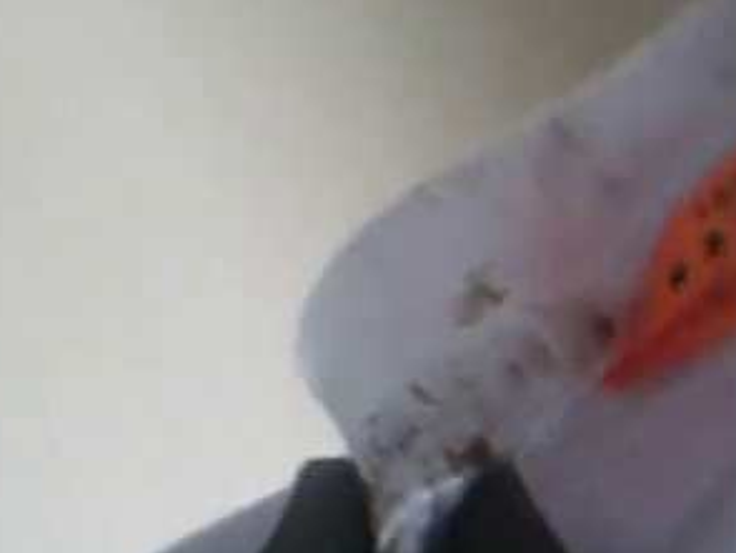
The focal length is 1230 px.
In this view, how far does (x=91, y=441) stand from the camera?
0.773 ft

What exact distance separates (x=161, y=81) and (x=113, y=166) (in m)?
0.02

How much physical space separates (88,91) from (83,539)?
0.09 m

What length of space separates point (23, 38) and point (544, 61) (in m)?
0.09

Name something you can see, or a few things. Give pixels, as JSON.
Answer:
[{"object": "orange tag", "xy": [717, 261]}]

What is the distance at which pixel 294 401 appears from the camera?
8.97 inches

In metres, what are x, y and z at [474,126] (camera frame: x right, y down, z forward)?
(0.018, -0.025, 0.206)

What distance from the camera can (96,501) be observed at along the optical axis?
241 mm

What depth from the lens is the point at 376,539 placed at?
0.329 feet

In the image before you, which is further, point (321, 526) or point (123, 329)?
point (123, 329)

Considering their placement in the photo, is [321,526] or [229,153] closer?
[321,526]

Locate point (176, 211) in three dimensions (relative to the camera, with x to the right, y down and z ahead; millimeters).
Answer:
(-34, -11, 217)

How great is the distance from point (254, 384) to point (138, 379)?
0.070ft

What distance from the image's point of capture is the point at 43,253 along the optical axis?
8.75 inches

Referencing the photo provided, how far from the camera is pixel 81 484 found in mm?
240

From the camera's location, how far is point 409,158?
20.9 cm

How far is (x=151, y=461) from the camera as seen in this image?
236 millimetres
